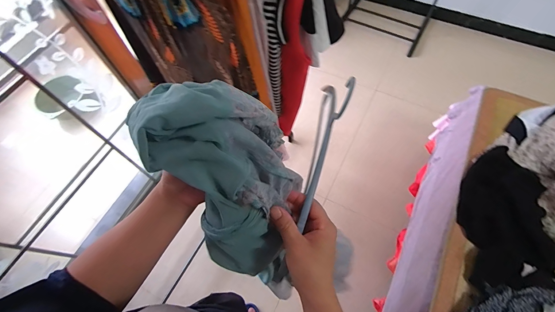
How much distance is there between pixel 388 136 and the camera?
161.5 cm

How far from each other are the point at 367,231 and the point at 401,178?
1.146 ft

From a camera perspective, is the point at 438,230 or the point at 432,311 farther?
the point at 438,230

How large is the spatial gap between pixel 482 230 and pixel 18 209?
6.857ft

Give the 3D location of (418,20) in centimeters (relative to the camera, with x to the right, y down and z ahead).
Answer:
(95.5, -92.2, 189.7)

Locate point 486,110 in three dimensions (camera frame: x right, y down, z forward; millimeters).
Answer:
(760, -167, 1017)

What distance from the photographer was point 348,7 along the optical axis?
1961 millimetres

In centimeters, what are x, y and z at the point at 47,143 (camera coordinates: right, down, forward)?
(-143.2, -8.1, 173.9)

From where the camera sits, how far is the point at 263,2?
57.0 centimetres

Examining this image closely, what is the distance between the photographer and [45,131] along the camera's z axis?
5.642ft

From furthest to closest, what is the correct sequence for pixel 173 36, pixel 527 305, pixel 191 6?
pixel 527 305 → pixel 173 36 → pixel 191 6

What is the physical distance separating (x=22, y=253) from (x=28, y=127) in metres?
1.169

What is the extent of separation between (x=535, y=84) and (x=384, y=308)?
156.9 centimetres

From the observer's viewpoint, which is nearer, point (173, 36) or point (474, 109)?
point (173, 36)

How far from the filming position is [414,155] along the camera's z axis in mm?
1552

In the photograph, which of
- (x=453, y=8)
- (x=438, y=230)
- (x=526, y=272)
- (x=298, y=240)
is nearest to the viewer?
(x=298, y=240)

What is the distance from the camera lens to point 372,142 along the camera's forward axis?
5.211 ft

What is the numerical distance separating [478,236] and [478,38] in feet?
5.262

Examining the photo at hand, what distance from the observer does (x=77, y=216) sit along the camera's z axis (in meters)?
1.057

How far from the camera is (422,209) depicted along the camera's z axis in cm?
111.7

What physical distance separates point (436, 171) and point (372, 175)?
0.374 metres

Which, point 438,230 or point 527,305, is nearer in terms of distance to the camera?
point 527,305

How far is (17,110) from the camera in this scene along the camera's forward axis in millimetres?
1686
